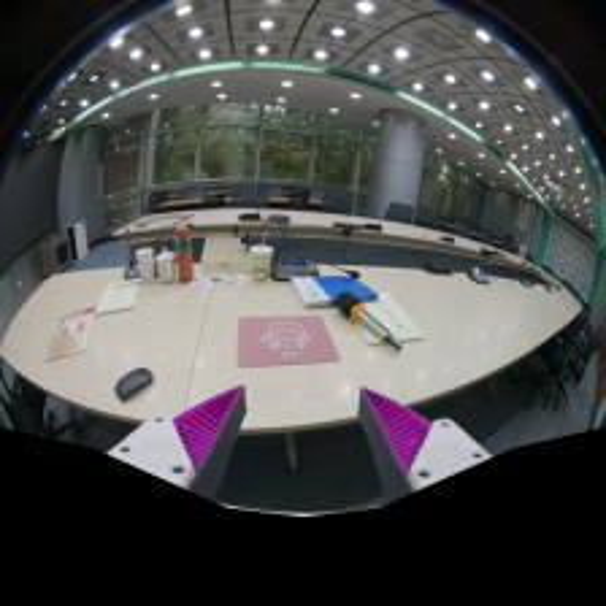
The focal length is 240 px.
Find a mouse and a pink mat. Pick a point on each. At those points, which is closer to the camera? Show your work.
Mouse: pixel (133, 382), depth ≈ 40.0 cm
Pink mat: pixel (285, 339), depth ≈ 64.5 cm
Depths: 40.0 < 64.5
Closer to the camera: mouse
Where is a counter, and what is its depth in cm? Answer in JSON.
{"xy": [231, 304], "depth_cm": 77.4}
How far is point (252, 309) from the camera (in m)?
0.762
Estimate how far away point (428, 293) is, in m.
1.030
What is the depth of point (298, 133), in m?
4.635
